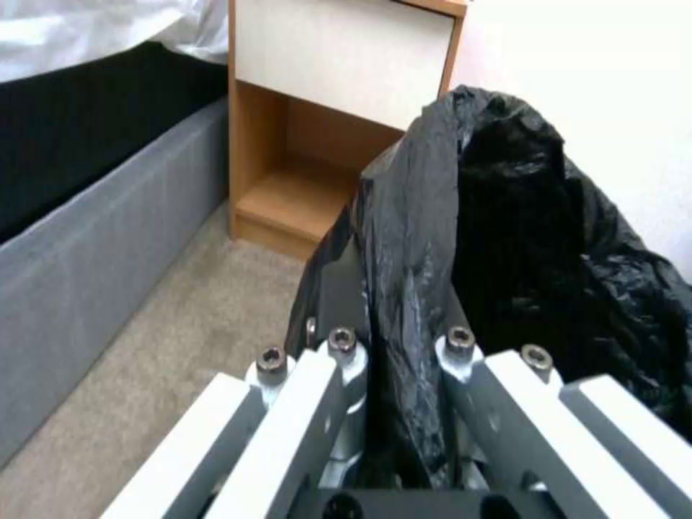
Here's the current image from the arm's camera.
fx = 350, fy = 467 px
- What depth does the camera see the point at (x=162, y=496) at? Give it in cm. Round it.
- I'd estimate 6 centimetres.
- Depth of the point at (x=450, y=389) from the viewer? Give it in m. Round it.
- About 0.09 metres from the camera.
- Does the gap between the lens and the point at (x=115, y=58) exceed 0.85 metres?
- Nope
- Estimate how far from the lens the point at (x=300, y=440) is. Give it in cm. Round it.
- That's 7 centimetres.
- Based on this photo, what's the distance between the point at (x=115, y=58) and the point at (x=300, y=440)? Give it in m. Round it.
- It comes to 0.59 metres.
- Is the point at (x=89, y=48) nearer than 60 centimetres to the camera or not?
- Yep
